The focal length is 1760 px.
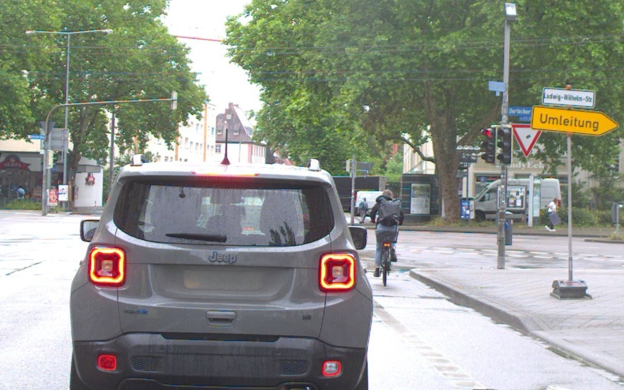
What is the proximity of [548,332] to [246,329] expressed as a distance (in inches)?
430

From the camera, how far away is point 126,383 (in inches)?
389

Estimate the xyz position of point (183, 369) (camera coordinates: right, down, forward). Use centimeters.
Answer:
(-71, 97, 975)

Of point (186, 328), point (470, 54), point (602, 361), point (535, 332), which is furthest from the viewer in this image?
point (470, 54)

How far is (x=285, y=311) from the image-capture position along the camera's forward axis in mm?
9853

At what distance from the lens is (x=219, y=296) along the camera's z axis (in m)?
9.85

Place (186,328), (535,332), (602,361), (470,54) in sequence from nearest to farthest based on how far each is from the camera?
(186,328) < (602,361) < (535,332) < (470,54)

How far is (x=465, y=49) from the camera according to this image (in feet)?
260

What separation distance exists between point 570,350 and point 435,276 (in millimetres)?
14465

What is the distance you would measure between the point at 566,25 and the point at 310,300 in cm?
7046

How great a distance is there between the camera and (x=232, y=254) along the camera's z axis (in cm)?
988

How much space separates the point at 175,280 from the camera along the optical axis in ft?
32.4

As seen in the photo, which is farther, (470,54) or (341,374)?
(470,54)

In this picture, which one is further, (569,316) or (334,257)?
(569,316)

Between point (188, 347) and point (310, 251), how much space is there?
34.2 inches

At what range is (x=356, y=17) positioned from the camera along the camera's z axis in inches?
3148

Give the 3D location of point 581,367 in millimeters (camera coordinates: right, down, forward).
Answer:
(2479, 1572, 16186)

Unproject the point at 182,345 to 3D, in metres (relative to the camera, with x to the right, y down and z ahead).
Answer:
(-0.73, 0.84, 9.84)

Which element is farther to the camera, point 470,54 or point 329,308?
point 470,54

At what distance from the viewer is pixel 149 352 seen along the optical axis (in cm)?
982

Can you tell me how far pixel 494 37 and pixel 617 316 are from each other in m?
59.4

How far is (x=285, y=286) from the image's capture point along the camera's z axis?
987 cm

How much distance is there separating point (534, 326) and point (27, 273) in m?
12.1
